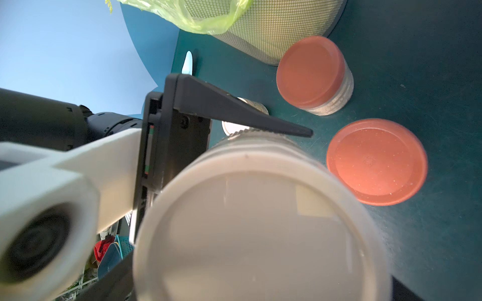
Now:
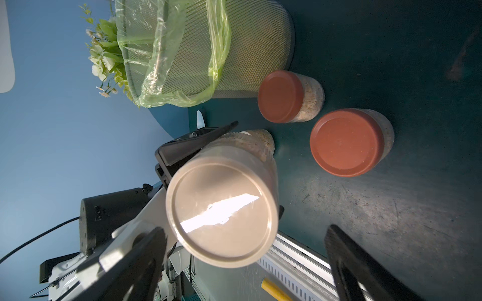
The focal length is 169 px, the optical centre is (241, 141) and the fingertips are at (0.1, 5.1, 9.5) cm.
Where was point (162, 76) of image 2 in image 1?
out of view
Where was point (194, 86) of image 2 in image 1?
[203, 4]
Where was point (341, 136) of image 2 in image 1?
[376, 154]
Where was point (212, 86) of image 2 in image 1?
[231, 16]
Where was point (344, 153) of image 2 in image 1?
[369, 175]
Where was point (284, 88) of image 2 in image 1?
[322, 64]
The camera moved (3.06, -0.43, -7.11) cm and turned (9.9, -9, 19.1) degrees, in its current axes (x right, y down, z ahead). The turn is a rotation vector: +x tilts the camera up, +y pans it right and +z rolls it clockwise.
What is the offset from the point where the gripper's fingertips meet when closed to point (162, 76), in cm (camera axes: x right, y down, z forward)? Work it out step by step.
In image 1: out of view, so can't triangulate
Estimated depth: about 20.4 cm
Right of the camera: about -9.6 cm
Down from the camera: about -7.3 cm
From the fingertips = (right, down, depth) - fingertips = (-9.6, -7.3, 20.4) - (0.1, 5.1, 9.5) = (-9.7, -12.4, 10.9) cm
Between the fingers? no
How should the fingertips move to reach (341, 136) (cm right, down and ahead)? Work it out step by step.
In image 1: (376, 154)
Lens distortion: small
Corrected for the turn = (376, 154) rotated by (-9.9, 9, -19.1) degrees = (428, 130)
Parallax in x = 428 - 341 = 87 px
Pixels from centre = 428 - 241 = 187 px
Depth = (focal length * move right - pixels from centre * move ahead) / parallax = (169 * 3.06 - 187 * (-7.11)) / 87 = (517.14 - (-1329.57)) / 87 = 1846.71 / 87 = 21.2 cm
Right of the camera: about 12.6 cm
Down from the camera: about -0.5 cm
From the fingertips = (right, down, depth) - fingertips = (12.6, -0.5, 21.2) - (0.1, 5.1, 9.5) = (12.5, -5.6, 11.7) cm
Between the fingers? no
